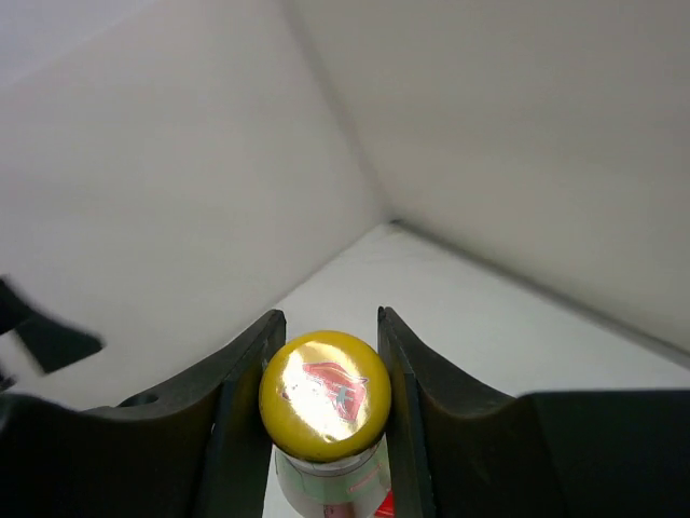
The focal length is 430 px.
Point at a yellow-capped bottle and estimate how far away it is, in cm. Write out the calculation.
Pixel: (325, 393)
Opposite edges: (264, 424), (384, 424)
Apparent size = 384 − 264 = 120 px
Physical size ≈ 2.8 cm
Depth = focal length × physical size / apparent size = 430 × 2.8 / 120 = 10.0 cm
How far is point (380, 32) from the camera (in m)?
0.59
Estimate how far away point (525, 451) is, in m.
0.03
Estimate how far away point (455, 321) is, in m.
0.65
